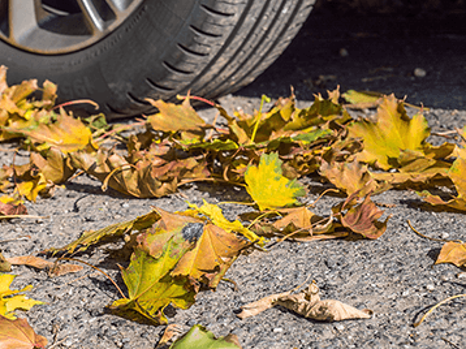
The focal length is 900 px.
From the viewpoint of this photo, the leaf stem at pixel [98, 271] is 93.5 cm away.
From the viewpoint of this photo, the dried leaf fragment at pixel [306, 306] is 84.4 cm away.
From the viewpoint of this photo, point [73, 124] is 123.7 cm away.
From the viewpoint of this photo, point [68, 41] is 140.0 cm away.
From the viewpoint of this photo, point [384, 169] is 110.2 cm away.
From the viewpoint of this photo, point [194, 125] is 115.9 cm away.
